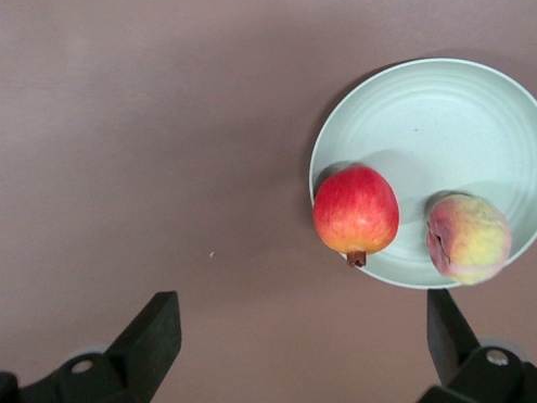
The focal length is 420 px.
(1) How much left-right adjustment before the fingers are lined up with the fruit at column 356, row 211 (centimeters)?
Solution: Right 3.3 centimeters
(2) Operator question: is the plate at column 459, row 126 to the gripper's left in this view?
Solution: No
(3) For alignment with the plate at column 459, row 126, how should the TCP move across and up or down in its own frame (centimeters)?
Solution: Right 13.0 centimeters, then up 5.0 centimeters
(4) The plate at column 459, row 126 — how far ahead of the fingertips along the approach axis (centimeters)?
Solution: 22.6 centimeters
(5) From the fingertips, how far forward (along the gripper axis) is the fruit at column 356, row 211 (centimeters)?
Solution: 18.4 centimeters
